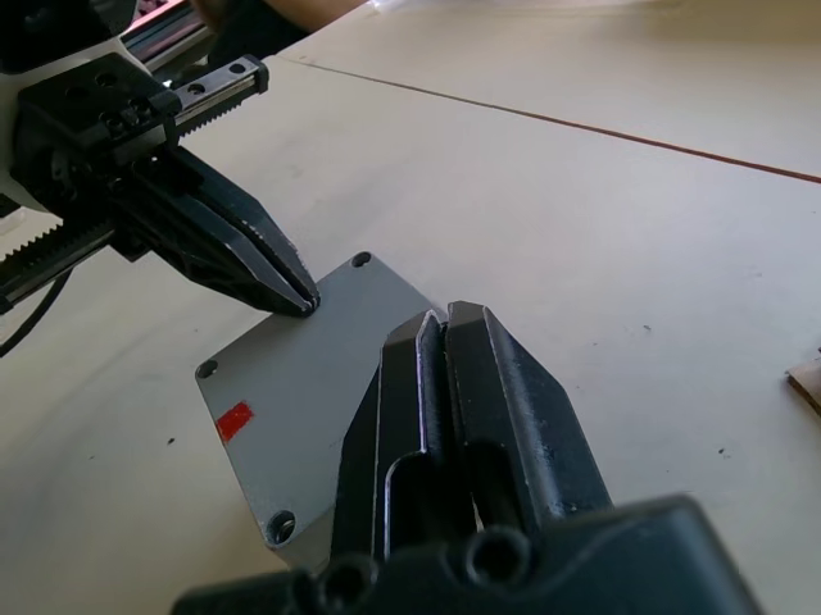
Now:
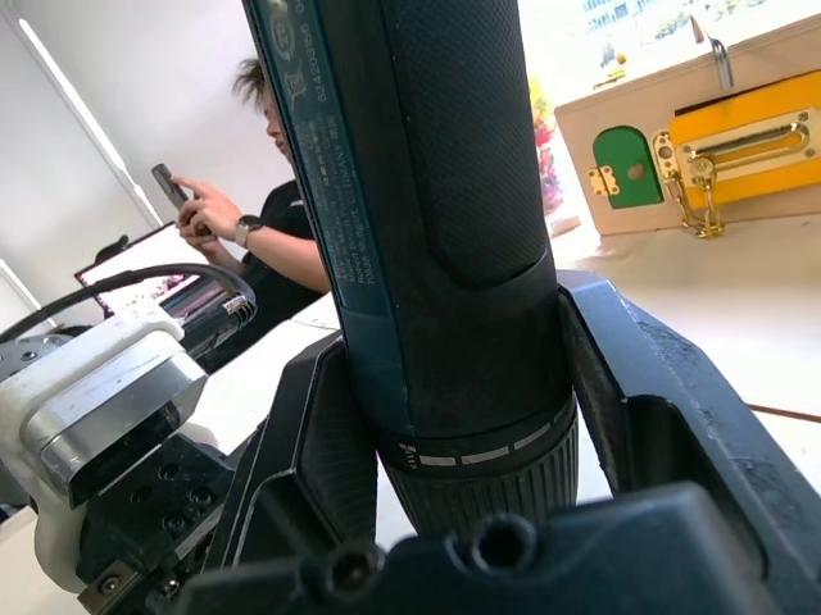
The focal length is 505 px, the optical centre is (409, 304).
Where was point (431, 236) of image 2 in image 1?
moved
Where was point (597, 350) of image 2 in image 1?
on the gripper
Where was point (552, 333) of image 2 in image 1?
moved
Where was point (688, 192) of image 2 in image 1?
out of view
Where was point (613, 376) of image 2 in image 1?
on the gripper
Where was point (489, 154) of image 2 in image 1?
moved
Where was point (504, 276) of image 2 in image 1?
moved
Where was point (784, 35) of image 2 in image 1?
out of view
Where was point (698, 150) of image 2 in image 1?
out of view
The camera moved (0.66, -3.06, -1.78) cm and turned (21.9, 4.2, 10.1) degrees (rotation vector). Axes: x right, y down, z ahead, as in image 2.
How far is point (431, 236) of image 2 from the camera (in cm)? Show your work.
Match in image 1: it moved, so can't triangulate
Depth by eye ≈ 6.6 cm
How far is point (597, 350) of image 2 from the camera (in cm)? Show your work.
Match in image 1: it moves with the camera, so can't triangulate
Depth by eye ≈ 6.5 cm
